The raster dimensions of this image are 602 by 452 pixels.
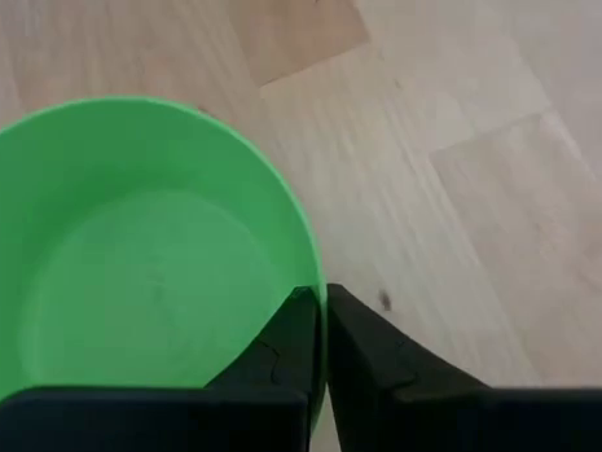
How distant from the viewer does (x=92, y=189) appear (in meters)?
0.138

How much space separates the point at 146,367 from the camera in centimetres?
13.5

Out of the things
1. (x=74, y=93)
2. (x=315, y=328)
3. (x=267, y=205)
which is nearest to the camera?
(x=315, y=328)

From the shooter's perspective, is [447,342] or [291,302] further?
[447,342]

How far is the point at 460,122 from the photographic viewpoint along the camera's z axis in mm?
148

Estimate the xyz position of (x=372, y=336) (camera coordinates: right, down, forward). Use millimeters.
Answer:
(13, 20, 76)

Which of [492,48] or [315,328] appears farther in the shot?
[492,48]

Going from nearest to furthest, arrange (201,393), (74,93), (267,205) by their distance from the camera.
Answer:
(201,393), (267,205), (74,93)

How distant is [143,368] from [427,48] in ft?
0.486

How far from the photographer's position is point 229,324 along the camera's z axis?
137mm

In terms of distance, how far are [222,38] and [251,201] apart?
6.4cm

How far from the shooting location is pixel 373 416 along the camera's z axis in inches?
2.54

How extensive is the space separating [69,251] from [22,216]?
0.019m

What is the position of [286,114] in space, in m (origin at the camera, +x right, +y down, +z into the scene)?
(-0.005, -0.039, 0.146)

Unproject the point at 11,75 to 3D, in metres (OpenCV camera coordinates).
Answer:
(-0.107, -0.055, 0.146)

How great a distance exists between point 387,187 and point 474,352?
6.0 cm

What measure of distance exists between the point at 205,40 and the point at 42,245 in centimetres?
9.2

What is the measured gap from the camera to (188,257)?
141mm

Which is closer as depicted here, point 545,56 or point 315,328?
point 315,328

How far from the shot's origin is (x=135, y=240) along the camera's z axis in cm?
14.2

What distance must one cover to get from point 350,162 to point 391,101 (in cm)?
2.6

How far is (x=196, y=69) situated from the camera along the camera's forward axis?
0.148 meters

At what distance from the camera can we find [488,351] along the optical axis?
0.135m
